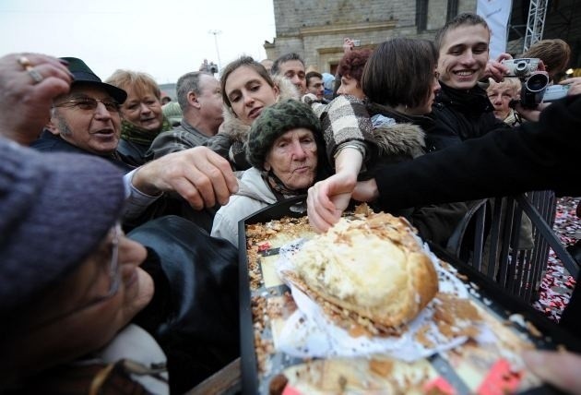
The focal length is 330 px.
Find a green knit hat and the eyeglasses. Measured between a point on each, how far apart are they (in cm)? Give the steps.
Green knit hat: at (278, 127), depth: about 73.0 cm
Eyeglasses: at (109, 279), depth: about 34.2 cm
Offset across the image: about 29.1 cm
Depth offset = 73.0 - 34.2 = 38.8 cm
Total distance = sqrt(offset across the image^2 + depth offset^2) = sqrt(29.1^2 + 38.8^2) = 48.5 cm
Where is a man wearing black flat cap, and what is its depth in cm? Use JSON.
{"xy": [85, 117], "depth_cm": 86.2}
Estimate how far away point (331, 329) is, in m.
0.379
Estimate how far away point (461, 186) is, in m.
0.533
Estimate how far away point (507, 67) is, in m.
1.000
